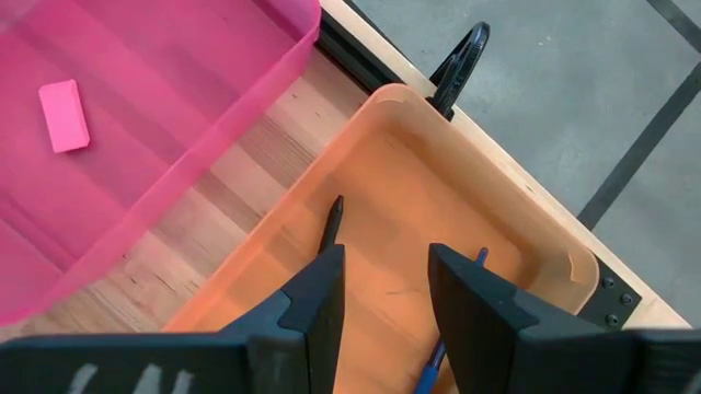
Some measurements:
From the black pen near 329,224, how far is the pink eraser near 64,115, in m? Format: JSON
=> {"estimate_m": 0.202}
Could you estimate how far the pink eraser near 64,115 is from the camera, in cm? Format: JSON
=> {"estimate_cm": 24.8}
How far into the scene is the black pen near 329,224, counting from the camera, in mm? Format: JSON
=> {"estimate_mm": 269}
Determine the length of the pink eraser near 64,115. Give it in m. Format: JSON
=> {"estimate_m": 0.049}
